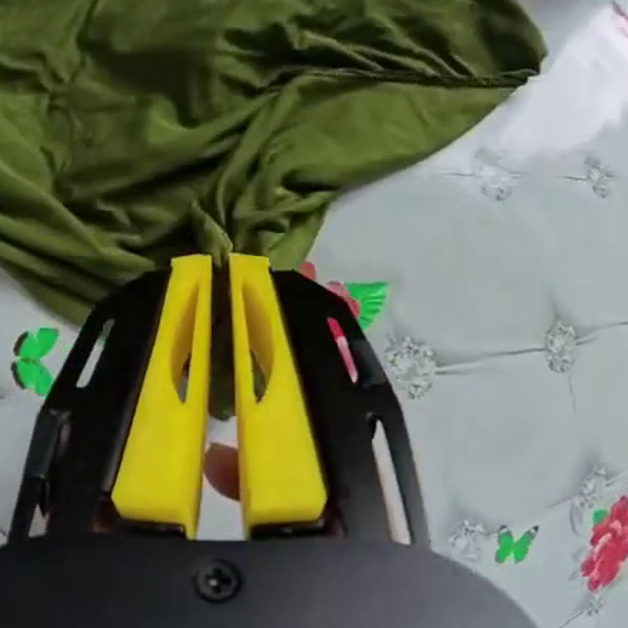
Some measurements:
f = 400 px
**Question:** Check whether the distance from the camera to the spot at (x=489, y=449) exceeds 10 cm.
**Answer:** Yes

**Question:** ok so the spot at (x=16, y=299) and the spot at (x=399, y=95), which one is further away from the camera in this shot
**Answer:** The spot at (x=399, y=95)

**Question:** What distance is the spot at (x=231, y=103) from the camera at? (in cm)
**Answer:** 20.9 cm

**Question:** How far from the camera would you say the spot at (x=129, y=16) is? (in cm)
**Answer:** 19.7 cm

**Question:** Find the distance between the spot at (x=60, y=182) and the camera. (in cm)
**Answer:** 18.3 cm

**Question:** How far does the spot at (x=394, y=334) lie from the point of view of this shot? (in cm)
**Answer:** 22.4 cm

